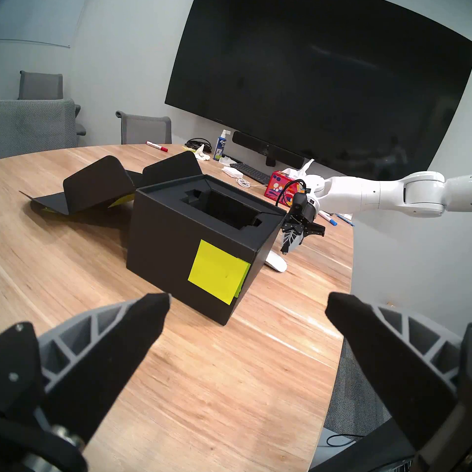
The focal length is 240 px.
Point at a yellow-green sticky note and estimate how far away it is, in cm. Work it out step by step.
Position in the image: (218, 274)
Opposite edges: (193, 261), (241, 285)
Size in pixels = √((241 − 193)² + (285 − 261)²) = 54 px
Physical size ≈ 8.0 cm
Distance = focal length × physical size ÷ size in pixels = 240 × 8.0 ÷ 54 = 35.6 cm
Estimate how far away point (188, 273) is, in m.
0.370
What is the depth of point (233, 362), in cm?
33.5
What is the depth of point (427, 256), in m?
1.402
